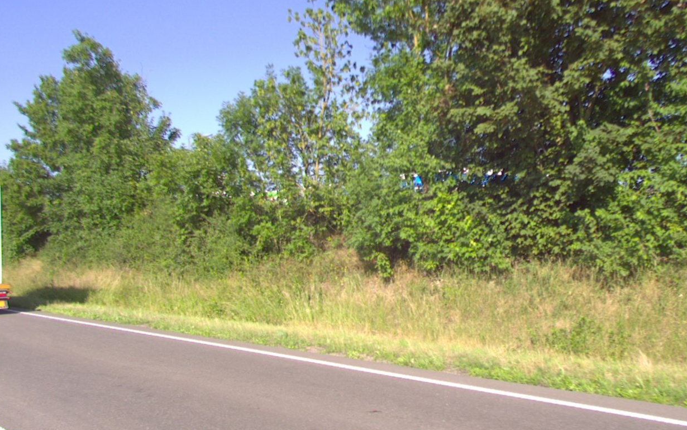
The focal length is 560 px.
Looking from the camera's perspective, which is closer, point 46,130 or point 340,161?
point 340,161

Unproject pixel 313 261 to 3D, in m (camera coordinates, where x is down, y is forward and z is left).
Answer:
(1.31, 16.01, 0.83)

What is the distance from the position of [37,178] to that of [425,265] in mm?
24082

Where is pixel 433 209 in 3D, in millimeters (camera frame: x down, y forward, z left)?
(-118, 12772, -2091)

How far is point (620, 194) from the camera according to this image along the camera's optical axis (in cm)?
1025

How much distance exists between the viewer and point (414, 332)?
408 inches

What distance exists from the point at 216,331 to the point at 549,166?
741cm

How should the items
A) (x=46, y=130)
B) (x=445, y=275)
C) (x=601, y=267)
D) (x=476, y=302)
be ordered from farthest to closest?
1. (x=46, y=130)
2. (x=445, y=275)
3. (x=476, y=302)
4. (x=601, y=267)

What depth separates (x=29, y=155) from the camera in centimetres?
2923

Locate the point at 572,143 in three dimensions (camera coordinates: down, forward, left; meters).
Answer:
(-1.42, 11.30, -4.72)

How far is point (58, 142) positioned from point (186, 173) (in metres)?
14.7

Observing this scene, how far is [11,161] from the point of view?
95.4ft

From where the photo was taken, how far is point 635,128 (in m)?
9.73

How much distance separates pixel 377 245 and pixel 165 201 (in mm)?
13753

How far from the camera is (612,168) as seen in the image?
9.72 metres

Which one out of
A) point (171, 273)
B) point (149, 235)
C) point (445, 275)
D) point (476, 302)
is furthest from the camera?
point (149, 235)

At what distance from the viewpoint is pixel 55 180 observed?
97.4 feet

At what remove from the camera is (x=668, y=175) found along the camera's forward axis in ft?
30.5

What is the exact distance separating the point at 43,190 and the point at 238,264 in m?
14.2

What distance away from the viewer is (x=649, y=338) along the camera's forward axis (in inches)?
312

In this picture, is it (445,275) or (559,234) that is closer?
(559,234)

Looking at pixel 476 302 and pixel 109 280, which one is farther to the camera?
pixel 109 280

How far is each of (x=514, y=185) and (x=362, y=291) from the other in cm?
434
